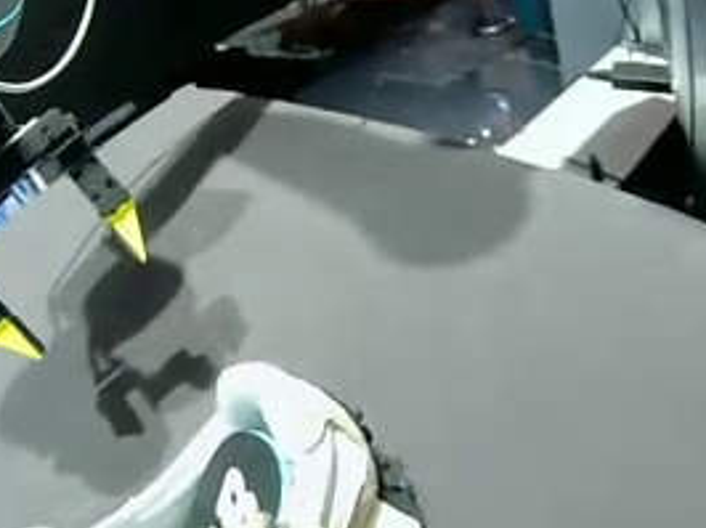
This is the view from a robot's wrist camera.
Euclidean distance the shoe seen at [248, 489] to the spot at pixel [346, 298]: 20.4 cm
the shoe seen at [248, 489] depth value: 22.0 cm
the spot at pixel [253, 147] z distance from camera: 65.7 cm
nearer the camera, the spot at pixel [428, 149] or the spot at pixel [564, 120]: the spot at pixel [428, 149]
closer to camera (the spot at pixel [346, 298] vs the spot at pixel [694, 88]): the spot at pixel [346, 298]
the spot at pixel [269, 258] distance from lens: 47.7 cm
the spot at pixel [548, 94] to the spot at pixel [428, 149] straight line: 177.4 cm
